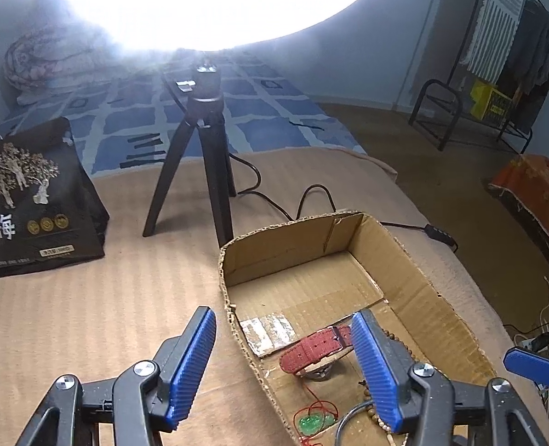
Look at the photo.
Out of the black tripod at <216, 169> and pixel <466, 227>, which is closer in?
black tripod at <216, 169>
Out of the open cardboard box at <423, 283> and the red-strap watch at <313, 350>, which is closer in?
red-strap watch
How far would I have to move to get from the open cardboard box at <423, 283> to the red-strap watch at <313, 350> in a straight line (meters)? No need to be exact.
0.14
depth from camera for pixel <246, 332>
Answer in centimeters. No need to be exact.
24
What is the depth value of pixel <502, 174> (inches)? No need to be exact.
45
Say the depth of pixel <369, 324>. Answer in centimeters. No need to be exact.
10
